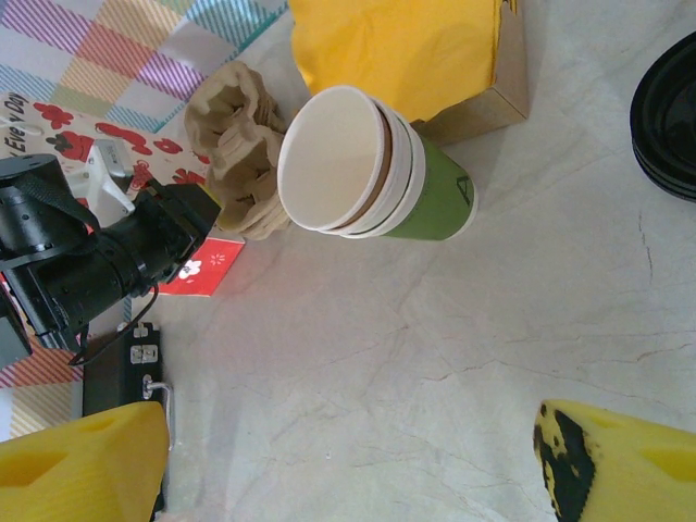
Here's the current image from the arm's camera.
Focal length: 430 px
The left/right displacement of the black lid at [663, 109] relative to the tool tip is 169mm right.
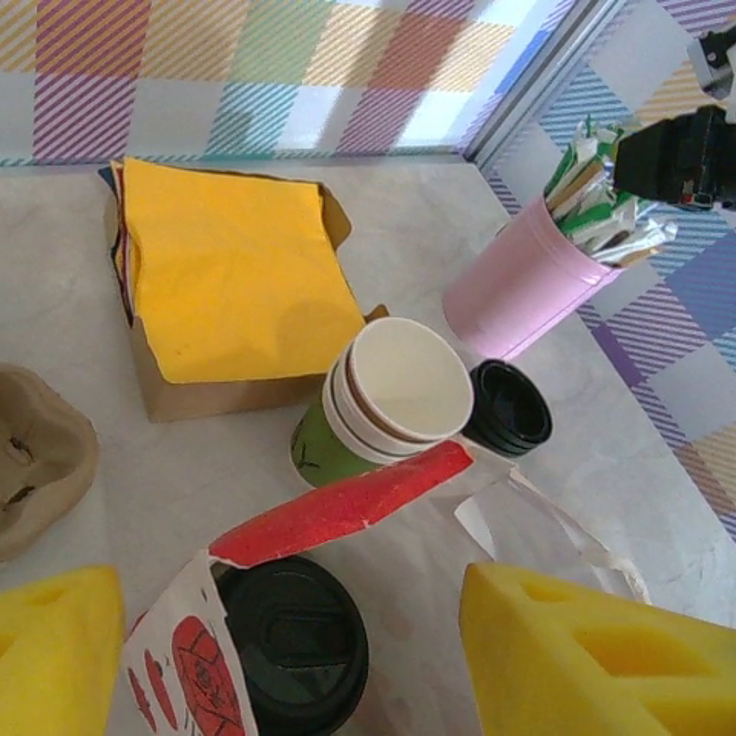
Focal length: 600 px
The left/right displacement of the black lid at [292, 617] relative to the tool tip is 3mm right.
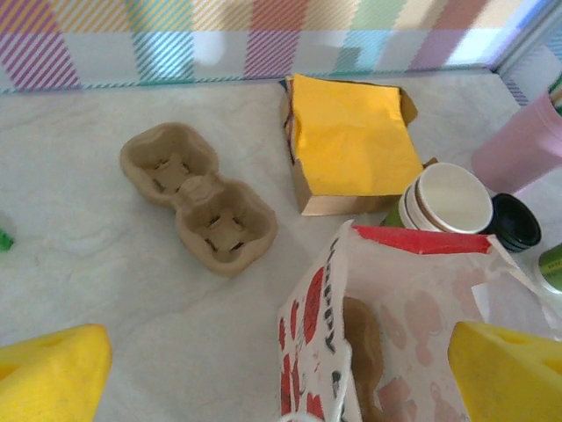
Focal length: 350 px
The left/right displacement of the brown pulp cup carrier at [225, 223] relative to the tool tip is 65mm left.
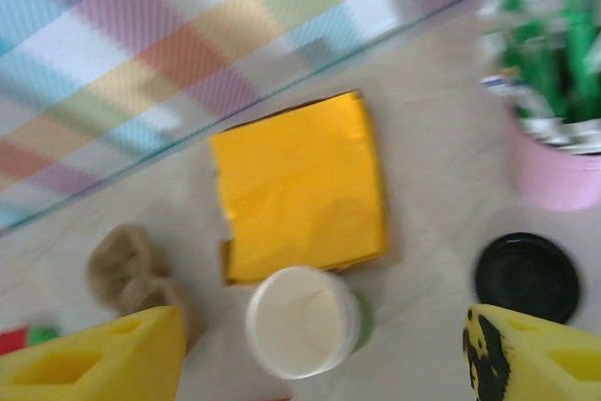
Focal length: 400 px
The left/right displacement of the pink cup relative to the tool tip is 195mm right.
